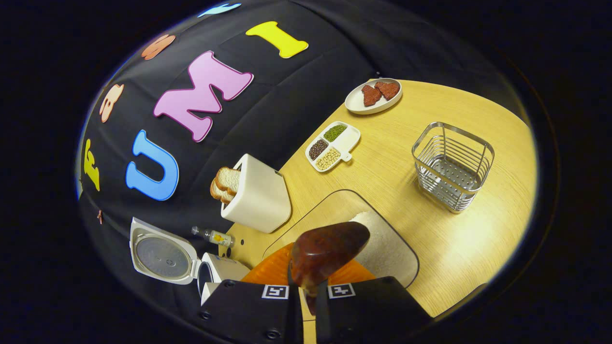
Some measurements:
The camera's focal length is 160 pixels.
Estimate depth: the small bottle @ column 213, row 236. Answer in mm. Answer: About 471 mm
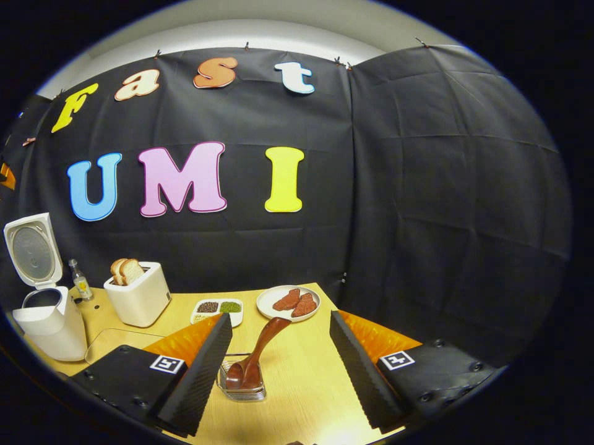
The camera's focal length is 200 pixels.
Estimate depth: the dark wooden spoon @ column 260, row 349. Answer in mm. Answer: About 249 mm
